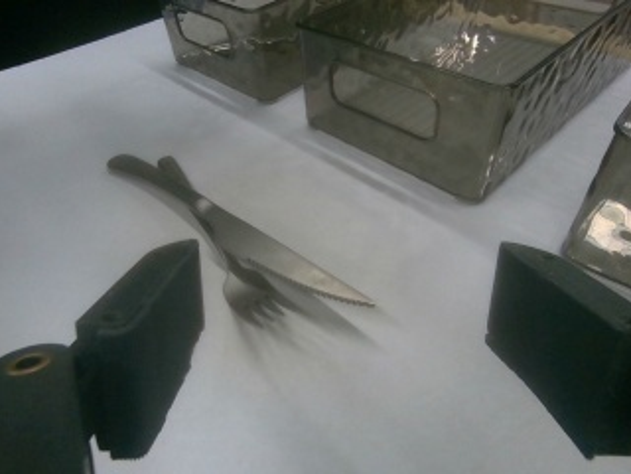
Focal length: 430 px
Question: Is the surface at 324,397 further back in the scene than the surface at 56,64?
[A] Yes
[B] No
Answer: B

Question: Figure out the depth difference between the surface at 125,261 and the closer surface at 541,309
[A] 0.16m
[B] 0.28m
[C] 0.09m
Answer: A

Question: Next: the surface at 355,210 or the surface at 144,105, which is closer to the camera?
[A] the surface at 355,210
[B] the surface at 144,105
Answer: A

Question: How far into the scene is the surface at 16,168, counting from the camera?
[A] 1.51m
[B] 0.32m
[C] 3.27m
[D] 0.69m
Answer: B

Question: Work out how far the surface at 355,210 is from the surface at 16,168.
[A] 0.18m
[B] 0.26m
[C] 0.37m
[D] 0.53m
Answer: B

